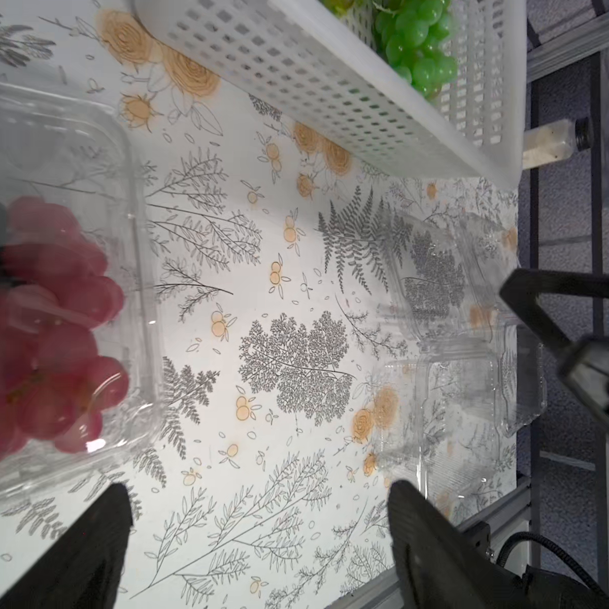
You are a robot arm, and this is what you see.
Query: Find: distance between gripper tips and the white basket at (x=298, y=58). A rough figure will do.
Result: 0.20 meters
